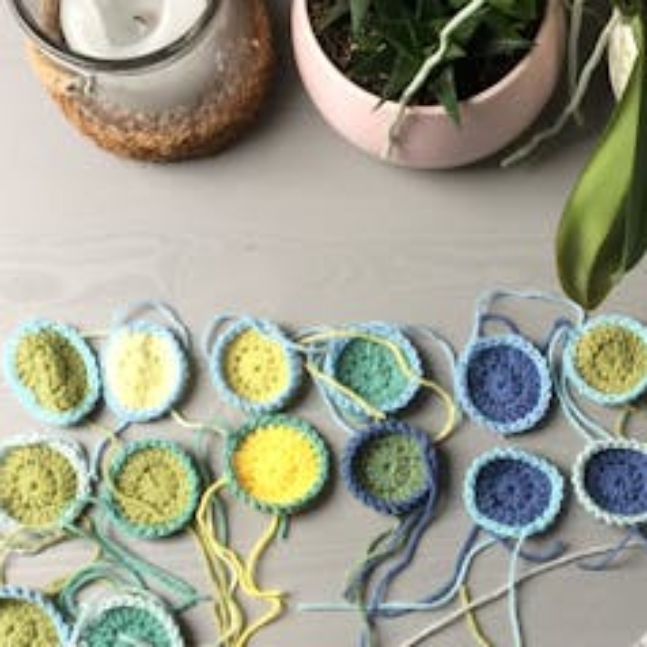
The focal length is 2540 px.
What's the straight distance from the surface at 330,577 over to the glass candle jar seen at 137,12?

~10.6 inches

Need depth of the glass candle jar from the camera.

~45.0 inches

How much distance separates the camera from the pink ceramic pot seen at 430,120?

~44.0 inches

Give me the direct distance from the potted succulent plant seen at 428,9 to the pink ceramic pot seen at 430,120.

~2.1 inches

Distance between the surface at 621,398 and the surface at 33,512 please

~10.7 inches

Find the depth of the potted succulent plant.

~42.9 inches

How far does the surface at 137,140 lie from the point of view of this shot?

~45.5 inches

